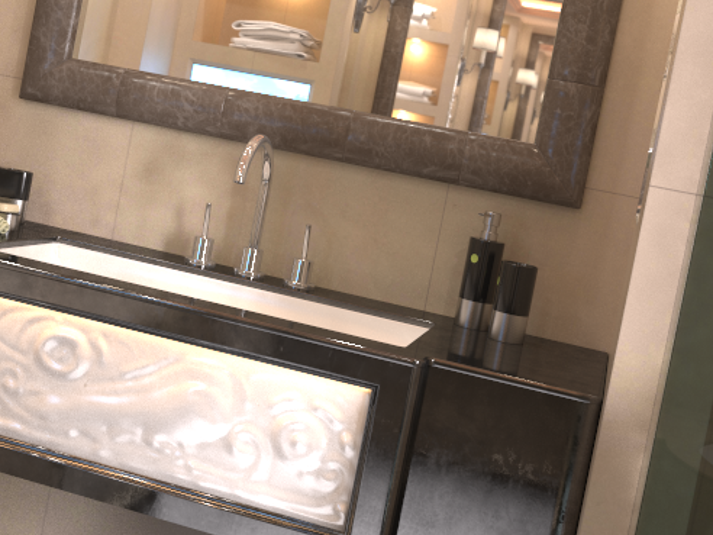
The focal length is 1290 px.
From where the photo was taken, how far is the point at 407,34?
2383 millimetres

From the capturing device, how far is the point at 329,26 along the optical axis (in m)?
2.41

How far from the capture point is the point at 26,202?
2499mm

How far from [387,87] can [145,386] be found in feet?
2.49

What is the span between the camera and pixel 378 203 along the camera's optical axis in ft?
7.99

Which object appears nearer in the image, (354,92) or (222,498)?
(222,498)

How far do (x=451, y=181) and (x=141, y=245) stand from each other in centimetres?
63

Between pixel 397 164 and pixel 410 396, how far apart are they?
2.03 feet

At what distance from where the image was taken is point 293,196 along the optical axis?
2.47 metres

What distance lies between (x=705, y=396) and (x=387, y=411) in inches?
73.9

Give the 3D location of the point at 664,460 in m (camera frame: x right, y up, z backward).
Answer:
(0.80, -0.50, -3.51)

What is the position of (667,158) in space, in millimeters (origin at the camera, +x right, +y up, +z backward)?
(379, 134, -1603)

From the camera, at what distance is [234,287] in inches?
93.2

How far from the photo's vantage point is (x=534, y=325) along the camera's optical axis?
7.85ft

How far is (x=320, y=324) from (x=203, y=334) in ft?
1.37

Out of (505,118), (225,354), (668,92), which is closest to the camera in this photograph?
(668,92)

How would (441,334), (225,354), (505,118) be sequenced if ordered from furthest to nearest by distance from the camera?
1. (505,118)
2. (441,334)
3. (225,354)

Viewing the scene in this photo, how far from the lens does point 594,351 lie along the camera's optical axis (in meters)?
2.34

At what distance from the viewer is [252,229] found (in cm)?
241

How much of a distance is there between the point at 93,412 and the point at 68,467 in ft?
0.30

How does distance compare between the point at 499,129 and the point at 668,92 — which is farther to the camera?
the point at 499,129

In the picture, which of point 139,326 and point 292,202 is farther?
point 292,202

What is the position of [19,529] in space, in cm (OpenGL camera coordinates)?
(-67, -52, -255)
